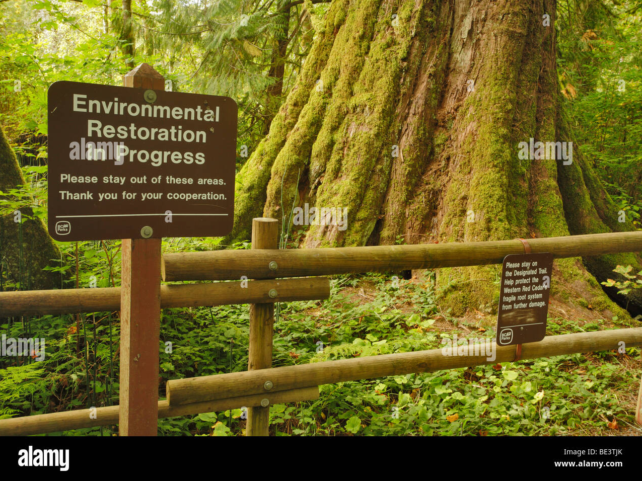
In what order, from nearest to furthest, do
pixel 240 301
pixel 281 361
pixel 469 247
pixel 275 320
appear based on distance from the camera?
pixel 240 301 → pixel 469 247 → pixel 281 361 → pixel 275 320

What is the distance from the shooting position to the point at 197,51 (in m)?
14.2

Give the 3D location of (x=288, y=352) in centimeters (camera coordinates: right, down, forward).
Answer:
(-29, 100, 421)

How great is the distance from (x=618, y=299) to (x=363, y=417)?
4032 millimetres

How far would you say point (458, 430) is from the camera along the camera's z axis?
341 cm

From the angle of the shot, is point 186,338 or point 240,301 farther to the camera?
point 186,338

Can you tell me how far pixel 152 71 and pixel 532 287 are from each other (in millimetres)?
2806

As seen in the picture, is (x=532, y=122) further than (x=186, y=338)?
Yes

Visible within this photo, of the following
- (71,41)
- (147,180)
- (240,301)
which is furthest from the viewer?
(71,41)

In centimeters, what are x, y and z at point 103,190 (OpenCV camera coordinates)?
(-92, -21, 199)

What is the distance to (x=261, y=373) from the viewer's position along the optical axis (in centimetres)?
281

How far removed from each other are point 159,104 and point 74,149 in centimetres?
39

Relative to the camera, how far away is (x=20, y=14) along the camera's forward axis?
2953 cm

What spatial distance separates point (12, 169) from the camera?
15.3ft

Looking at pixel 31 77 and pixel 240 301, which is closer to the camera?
pixel 240 301

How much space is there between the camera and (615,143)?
397 inches

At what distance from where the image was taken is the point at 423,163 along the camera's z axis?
601cm

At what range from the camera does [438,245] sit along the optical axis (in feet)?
10.5

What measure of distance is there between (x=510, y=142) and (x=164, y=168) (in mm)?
4548

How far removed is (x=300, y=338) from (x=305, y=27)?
8083 mm

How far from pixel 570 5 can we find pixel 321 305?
9.39 m

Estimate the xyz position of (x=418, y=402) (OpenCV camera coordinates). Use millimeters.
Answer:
(774, 1289, 3765)

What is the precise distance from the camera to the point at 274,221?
111 inches
